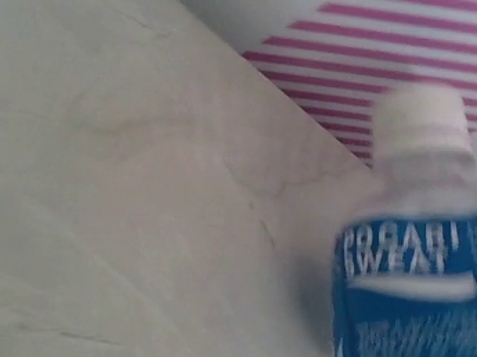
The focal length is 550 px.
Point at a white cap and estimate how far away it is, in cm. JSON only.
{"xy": [421, 115], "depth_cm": 16.9}
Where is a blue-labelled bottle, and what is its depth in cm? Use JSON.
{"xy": [443, 288], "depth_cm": 13.8}
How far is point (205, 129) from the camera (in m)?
0.16
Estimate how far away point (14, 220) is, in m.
0.11
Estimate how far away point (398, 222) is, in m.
0.15
